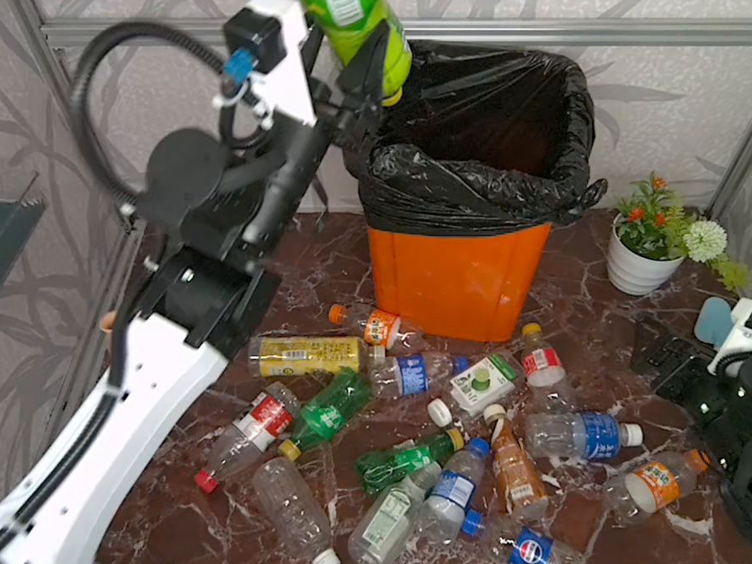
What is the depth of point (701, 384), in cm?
66.2
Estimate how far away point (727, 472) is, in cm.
59.9
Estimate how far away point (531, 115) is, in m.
0.968
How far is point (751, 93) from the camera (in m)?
1.070
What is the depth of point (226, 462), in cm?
88.6
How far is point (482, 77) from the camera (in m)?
0.939
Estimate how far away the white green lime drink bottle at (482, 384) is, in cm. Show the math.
True size ≈ 11.3 cm
Opposite edges: (452, 403), (511, 364)
Size in the image = √((511 − 452)² + (403 − 364)²) = 71 px
Focal length ≈ 620 px
Distance from the camera = focal length × true size ÷ size in the image = 620 × 11.3 ÷ 71 = 98.7 cm
